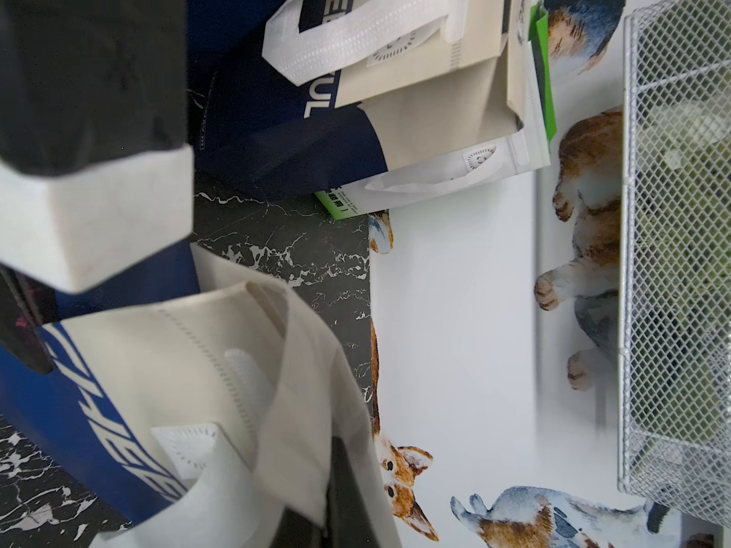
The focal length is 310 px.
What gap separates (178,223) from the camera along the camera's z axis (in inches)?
2.53

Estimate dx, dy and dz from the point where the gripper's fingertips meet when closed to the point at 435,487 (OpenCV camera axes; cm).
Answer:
(12.5, 28.4, 43.6)

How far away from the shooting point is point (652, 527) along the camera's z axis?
388mm

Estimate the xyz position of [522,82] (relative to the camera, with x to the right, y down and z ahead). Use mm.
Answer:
(88, -102, 190)

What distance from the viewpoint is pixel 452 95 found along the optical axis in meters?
0.196

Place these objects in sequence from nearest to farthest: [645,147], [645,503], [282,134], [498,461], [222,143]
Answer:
[282,134], [222,143], [645,147], [645,503], [498,461]

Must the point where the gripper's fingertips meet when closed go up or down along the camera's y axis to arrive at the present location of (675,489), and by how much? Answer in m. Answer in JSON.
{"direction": "down", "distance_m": 0.112}

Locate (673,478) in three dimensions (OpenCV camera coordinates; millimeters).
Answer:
(248, 156, 282)

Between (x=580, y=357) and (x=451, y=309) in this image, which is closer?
(x=580, y=357)

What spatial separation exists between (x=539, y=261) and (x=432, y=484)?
1.241ft

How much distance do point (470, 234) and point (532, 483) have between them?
333 mm

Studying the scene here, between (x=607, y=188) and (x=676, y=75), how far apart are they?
0.133 metres

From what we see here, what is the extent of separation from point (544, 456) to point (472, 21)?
48.3cm

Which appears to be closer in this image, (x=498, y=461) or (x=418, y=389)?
(x=498, y=461)

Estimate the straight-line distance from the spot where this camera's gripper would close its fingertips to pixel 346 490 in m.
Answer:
0.025

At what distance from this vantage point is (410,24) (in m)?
0.157

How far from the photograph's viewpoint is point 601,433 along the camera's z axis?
407mm

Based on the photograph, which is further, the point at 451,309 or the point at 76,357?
the point at 451,309

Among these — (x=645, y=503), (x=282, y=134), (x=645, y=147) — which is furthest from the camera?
(x=645, y=503)

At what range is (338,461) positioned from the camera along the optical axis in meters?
0.080

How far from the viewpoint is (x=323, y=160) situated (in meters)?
0.265

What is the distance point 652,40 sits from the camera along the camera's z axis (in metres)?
0.274

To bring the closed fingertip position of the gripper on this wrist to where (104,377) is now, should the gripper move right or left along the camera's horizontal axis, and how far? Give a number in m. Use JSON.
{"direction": "left", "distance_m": 0.079}

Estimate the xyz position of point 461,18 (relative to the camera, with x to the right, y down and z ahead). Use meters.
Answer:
(0.044, -0.112, 0.153)

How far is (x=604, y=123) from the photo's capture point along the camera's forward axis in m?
0.382

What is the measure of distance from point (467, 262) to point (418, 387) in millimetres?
211

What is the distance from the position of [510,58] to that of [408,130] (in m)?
0.068
